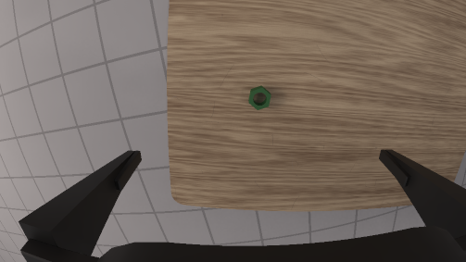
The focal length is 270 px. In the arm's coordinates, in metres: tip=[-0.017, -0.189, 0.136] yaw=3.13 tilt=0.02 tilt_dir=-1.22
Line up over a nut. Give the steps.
Nut: pixel (264, 102)
Where the gripper would land: (254, 95)
Offset right in the picture ≈ 0.008 m
Offset up in the picture ≈ -0.005 m
Picture right, in the arm's axes = (cos(yaw), sin(yaw)) = (cos(3.13), sin(3.13)) = (-1.000, 0.012)
Picture up, in the arm's axes = (-sin(yaw), cos(yaw)) = (-0.012, -1.000)
Move = offset right × picture right + offset up × picture up = 0.008 × (-1.000, 0.012) + (-0.005) × (-0.012, -1.000) = (-0.008, 0.005) m
Target = tip + move = (-0.017, -0.189) + (-0.008, 0.005) = (-0.025, -0.184) m
Distance to move = √((-0.008)² + 0.005²) = 0.009 m
Lined up before moving (within 0.02 m)? 0.009 < 0.02, so yes
